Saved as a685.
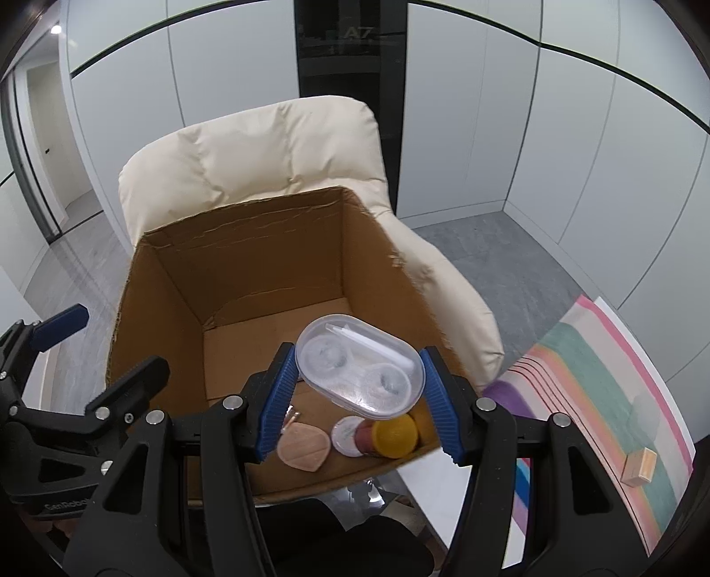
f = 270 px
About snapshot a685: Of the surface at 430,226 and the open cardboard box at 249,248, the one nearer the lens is the open cardboard box at 249,248.
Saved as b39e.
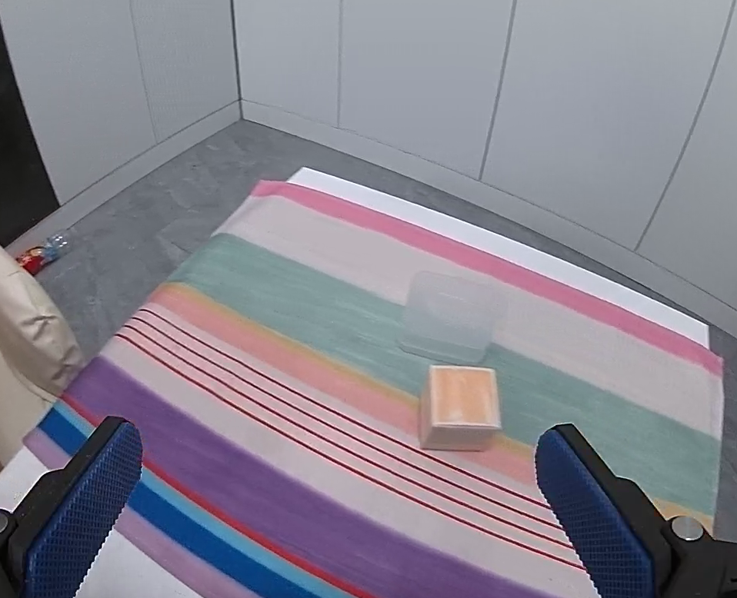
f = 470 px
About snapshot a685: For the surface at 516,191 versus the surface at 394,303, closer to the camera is the surface at 394,303.
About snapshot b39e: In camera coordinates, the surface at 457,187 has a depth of 1309 mm.
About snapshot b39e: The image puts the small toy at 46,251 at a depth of 1039 mm.
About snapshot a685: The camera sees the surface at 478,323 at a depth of 320 mm.
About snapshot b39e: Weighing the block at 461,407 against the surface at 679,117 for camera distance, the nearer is the block at 461,407.
